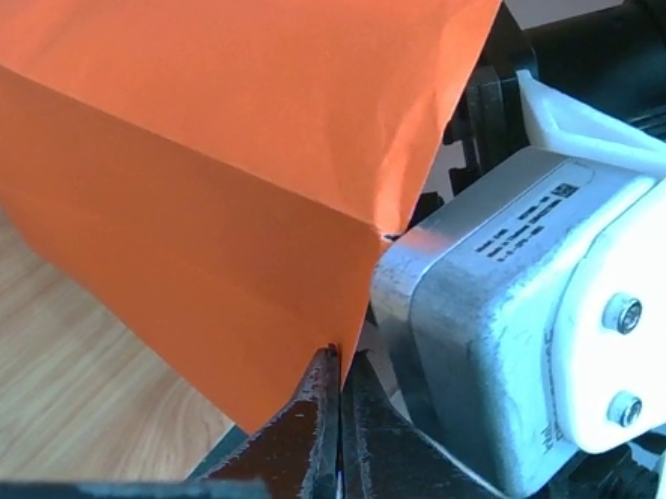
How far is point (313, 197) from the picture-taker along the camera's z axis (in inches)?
4.66

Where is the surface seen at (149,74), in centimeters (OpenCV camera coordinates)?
(-4.2, -4.0, 15.4)

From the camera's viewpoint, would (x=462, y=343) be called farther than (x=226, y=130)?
No

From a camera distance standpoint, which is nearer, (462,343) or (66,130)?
(462,343)

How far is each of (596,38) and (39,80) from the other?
0.141 meters

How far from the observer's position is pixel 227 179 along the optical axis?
0.133 metres

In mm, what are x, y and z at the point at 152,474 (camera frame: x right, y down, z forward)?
(-92, 115, 328)

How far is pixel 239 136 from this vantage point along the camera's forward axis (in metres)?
0.132

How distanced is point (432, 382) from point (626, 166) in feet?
0.148

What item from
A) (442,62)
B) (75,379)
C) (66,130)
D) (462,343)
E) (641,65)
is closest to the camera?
(462,343)

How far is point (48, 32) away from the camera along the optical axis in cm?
18.4

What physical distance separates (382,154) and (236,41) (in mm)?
53

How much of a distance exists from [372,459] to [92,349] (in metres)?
0.277

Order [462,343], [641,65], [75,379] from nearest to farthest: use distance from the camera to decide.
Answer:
[462,343] < [641,65] < [75,379]

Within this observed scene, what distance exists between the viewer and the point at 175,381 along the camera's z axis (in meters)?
0.343

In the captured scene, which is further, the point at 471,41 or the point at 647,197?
the point at 471,41

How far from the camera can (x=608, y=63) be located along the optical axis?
0.154 metres

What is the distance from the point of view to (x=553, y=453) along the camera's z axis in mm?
93

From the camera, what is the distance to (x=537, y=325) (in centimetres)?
8.8

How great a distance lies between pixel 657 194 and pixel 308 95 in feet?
0.217

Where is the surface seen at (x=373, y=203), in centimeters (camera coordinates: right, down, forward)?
(0.7, -0.8, 11.1)

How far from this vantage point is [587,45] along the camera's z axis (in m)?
0.158
